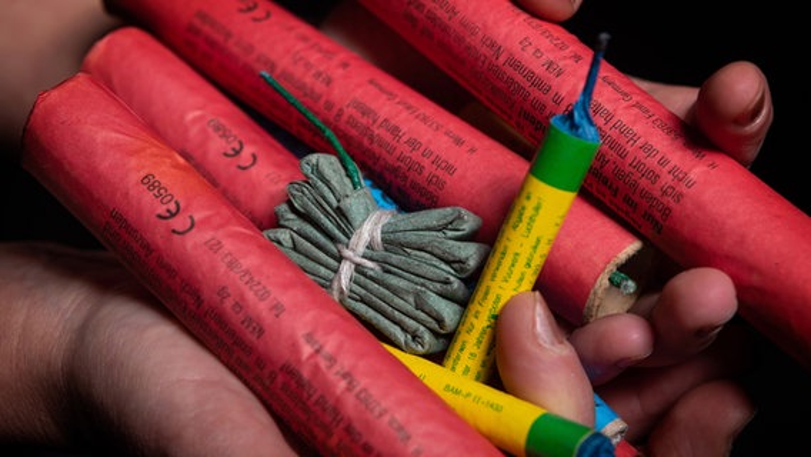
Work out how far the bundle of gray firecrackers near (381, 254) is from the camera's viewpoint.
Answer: 256 mm
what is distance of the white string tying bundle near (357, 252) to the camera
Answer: 257 mm
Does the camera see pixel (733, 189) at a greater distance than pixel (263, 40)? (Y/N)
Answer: N
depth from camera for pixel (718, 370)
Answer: 266 mm
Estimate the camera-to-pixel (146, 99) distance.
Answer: 283 mm
